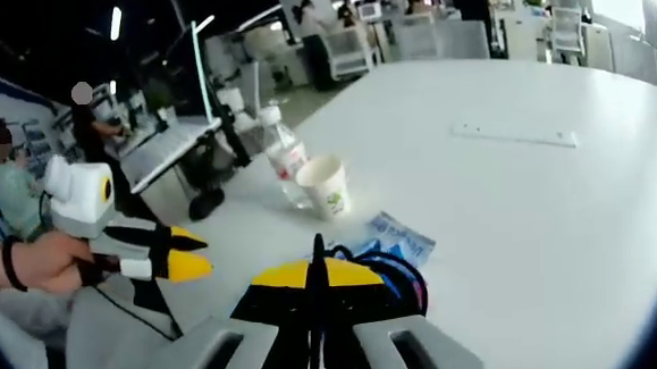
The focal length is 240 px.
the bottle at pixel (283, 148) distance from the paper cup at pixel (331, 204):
4 in.
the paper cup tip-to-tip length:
4 in.
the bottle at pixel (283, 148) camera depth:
14 in.
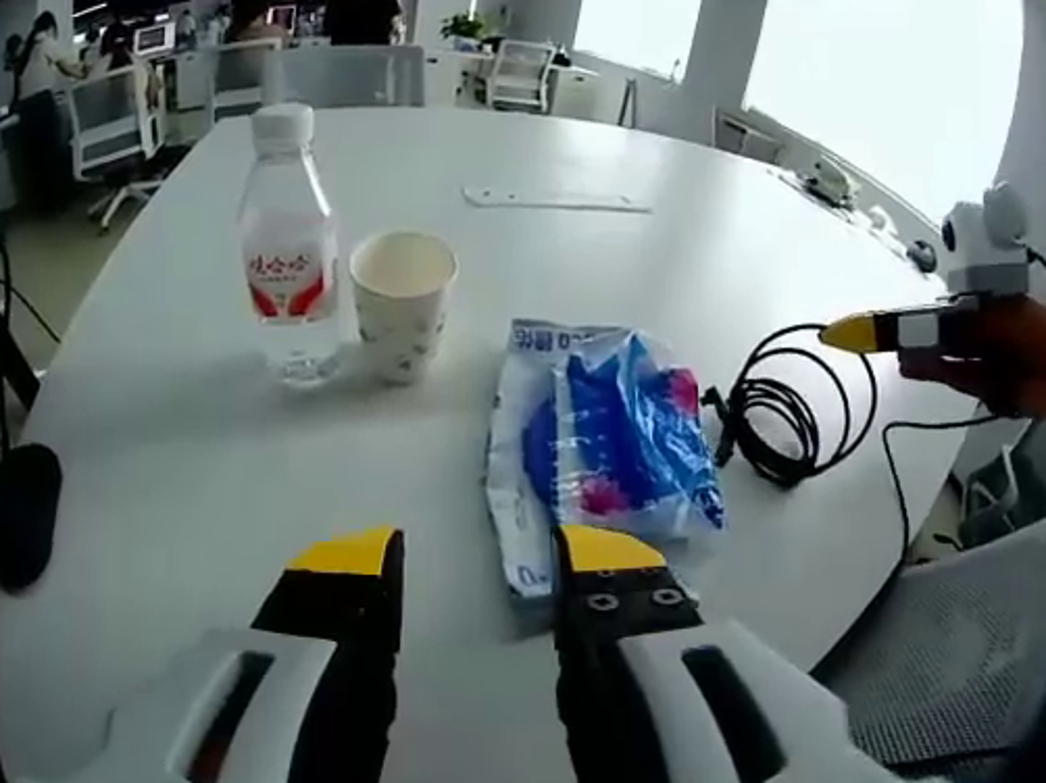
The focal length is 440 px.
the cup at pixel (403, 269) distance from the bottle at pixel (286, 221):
4 in.
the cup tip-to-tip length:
4 in.
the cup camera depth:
12 in.
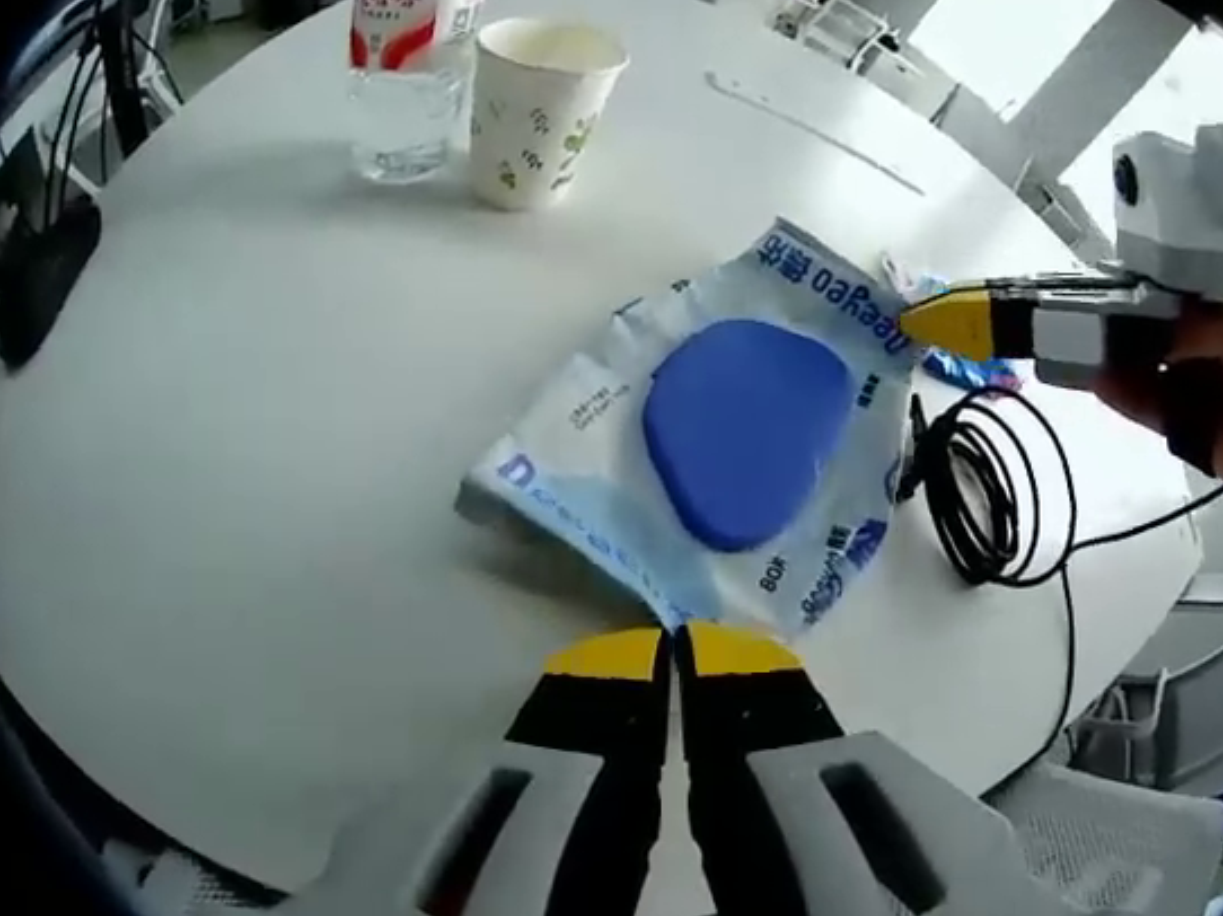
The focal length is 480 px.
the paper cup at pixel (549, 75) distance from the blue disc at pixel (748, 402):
6 in.
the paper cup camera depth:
5 in.
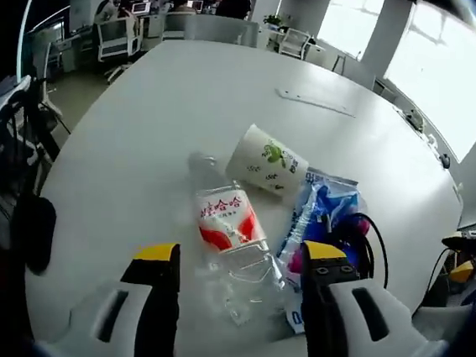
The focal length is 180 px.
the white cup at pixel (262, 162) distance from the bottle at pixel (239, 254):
4 in.
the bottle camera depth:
5 in.
